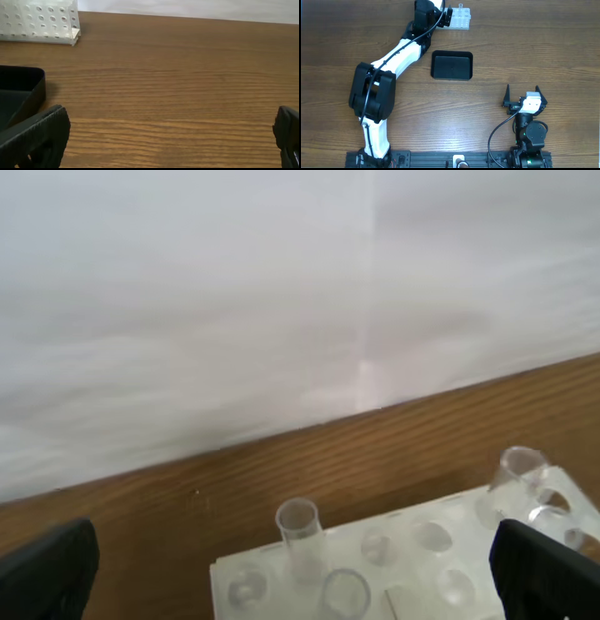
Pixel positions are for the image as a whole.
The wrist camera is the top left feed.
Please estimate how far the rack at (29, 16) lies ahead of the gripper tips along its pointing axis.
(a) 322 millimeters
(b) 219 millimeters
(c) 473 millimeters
a
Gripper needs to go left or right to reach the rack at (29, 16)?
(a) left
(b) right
a
